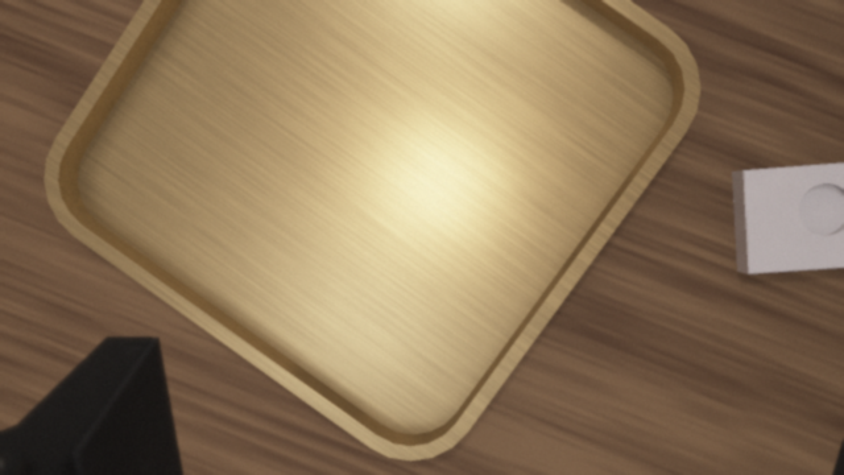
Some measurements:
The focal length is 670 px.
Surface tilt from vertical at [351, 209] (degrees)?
90°.
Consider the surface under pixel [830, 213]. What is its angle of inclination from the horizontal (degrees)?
0°.
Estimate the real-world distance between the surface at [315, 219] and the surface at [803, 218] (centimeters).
21.9 centimetres.
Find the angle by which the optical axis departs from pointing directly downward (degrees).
5°.
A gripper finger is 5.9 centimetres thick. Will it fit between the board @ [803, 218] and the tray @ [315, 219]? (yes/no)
No.
